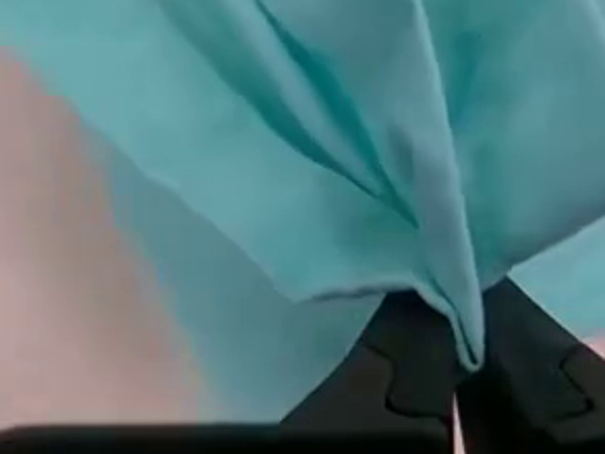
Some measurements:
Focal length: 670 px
A string stretched from the surface at 278,330 to the surface at 36,324 would measure 82 millimetres.
Relative to the camera, the surface at 456,282 is deeper than the surface at 413,444 by 55 millimetres.
Measured from the camera, the surface at 36,324 is 244 millimetres away.
Out of the surface at 502,363 and the surface at 278,330, closest to the camera is the surface at 502,363.
